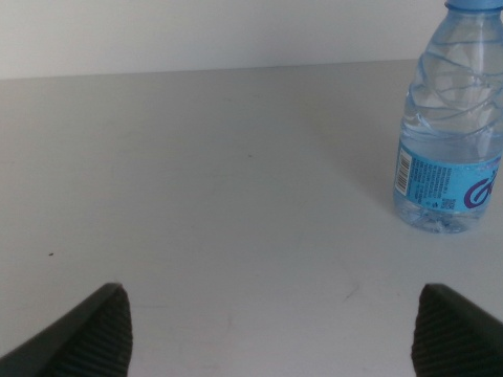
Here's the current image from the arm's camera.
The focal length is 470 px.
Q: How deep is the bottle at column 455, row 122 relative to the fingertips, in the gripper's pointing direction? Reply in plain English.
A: The bottle at column 455, row 122: 183mm.
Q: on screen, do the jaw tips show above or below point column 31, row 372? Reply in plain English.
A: In the image, the jaw tips are above point column 31, row 372.
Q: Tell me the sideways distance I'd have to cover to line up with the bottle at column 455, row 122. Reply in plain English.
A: Approximately 117mm right.
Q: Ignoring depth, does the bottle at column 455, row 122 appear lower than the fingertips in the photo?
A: No.
